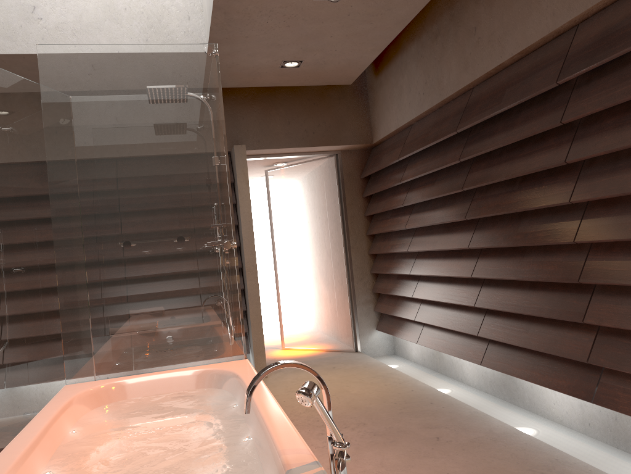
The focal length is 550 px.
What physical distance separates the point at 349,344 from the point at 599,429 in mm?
2879

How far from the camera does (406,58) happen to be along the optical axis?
436 centimetres

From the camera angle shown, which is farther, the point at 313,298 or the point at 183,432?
the point at 313,298

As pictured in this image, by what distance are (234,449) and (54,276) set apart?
2.01 m

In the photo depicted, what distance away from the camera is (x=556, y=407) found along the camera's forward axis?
3.09 m

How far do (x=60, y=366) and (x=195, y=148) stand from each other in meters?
1.54

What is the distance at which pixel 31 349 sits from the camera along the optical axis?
301 cm

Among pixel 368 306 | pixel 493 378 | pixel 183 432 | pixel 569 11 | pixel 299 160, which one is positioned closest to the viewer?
pixel 183 432

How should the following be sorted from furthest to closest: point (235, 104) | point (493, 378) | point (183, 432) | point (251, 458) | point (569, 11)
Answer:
point (235, 104)
point (493, 378)
point (569, 11)
point (183, 432)
point (251, 458)

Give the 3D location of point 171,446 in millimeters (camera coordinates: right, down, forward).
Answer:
(-493, 717, 1874)

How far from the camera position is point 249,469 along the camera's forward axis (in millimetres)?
1599

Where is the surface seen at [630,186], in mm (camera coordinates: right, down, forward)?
(1295, -209, 2249)

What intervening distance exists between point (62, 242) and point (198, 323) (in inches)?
30.9

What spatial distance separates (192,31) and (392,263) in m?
2.55

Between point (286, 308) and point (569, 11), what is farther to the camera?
point (286, 308)

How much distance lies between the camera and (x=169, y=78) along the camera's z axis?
289 centimetres

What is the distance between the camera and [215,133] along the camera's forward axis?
293 cm

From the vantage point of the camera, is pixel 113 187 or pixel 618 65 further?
pixel 113 187

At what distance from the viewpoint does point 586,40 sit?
98.8 inches

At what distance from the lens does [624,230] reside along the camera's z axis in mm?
2305

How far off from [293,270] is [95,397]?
3407 mm

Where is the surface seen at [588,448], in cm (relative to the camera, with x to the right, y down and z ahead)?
(135, 105, 271)

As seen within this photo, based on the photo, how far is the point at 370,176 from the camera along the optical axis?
5490 mm
